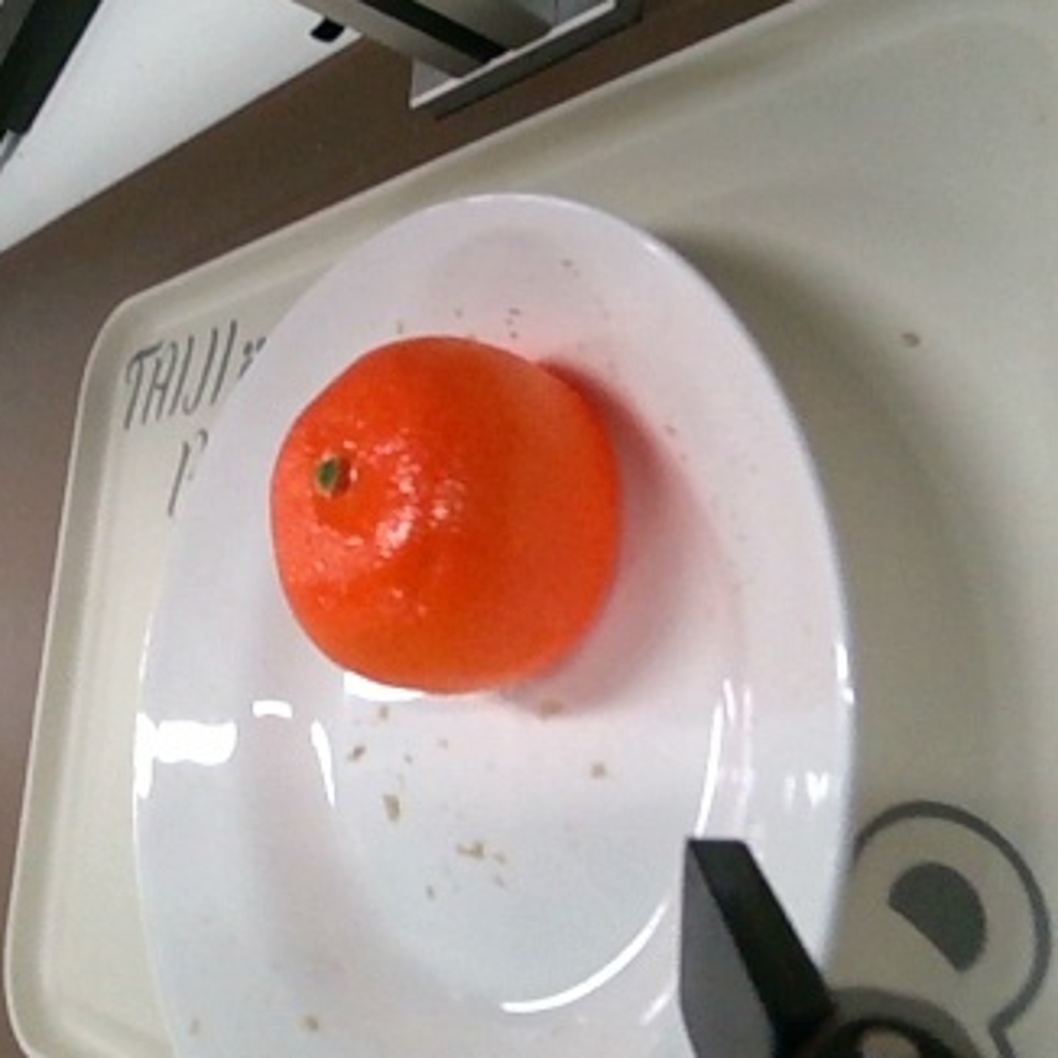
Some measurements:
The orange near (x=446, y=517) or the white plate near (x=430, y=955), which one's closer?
orange
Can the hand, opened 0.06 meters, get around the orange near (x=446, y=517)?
Nope
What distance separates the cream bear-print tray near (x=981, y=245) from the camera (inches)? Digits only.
8.8
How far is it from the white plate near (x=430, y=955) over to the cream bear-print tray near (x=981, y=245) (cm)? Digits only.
19.7
